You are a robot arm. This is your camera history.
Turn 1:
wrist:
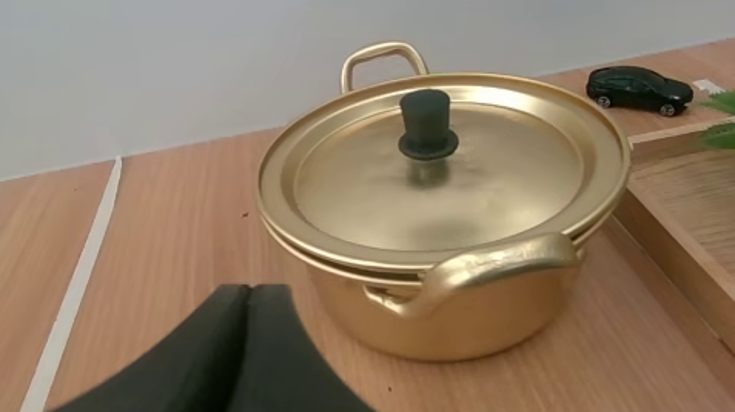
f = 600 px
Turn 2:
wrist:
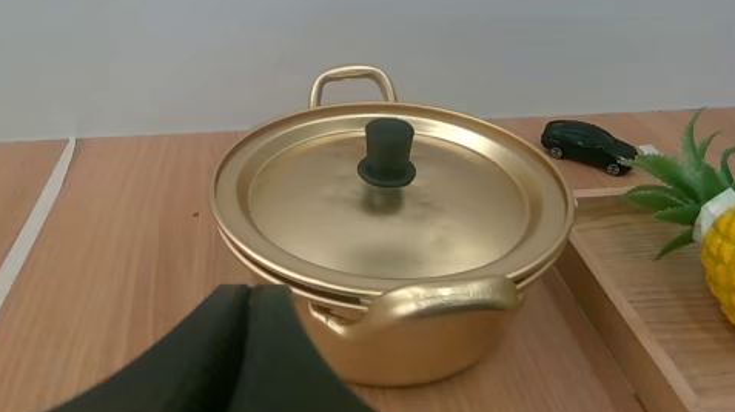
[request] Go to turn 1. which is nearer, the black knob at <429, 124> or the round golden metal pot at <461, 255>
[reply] The round golden metal pot is nearer.
